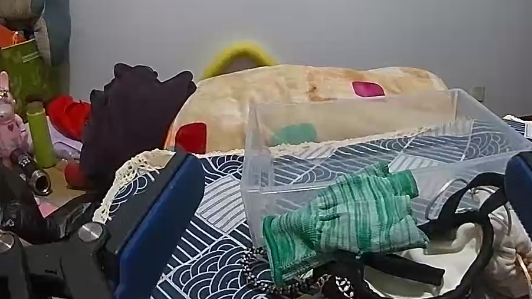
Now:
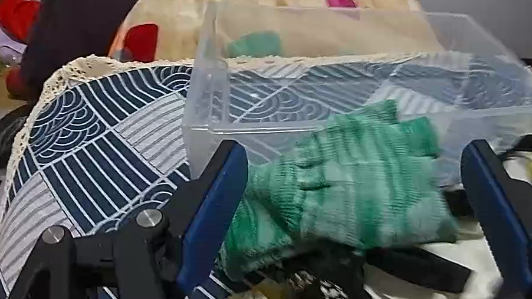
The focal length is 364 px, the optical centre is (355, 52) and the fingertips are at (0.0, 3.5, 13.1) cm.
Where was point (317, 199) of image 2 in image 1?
[330, 225]
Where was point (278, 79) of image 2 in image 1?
[311, 160]
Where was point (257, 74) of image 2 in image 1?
[295, 157]
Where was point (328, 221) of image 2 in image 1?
[337, 237]
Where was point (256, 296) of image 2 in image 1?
out of view
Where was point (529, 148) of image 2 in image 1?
[485, 182]
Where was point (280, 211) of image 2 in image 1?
[308, 235]
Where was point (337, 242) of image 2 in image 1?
[344, 249]
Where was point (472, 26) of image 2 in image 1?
[466, 97]
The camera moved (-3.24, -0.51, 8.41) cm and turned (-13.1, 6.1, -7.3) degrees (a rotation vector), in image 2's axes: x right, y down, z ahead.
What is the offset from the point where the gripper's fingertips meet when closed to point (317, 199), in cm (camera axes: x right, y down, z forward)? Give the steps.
Match in image 1: (330, 225)
Lens distortion: too large to triangulate
Depth ~ 13.4 cm
Right of the camera ~ -1.5 cm
Down from the camera ~ 5.8 cm
Offset = (right, down, depth) - fingertips = (-1.5, 5.8, 13.4) - (0.0, 3.5, 13.1) = (-1.5, 2.3, 0.3) cm
Between the fingers? no
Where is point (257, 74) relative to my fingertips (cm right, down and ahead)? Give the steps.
Match in image 1: (295, 157)
Lens distortion: too large to triangulate
Depth ~ 34.4 cm
Right of the camera ~ -9.5 cm
Down from the camera ~ 2.1 cm
Offset = (right, down, depth) - fingertips = (-9.5, 2.1, 34.4) - (0.0, 3.5, 13.1) = (-9.5, -1.4, 21.3) cm
Between the fingers? no
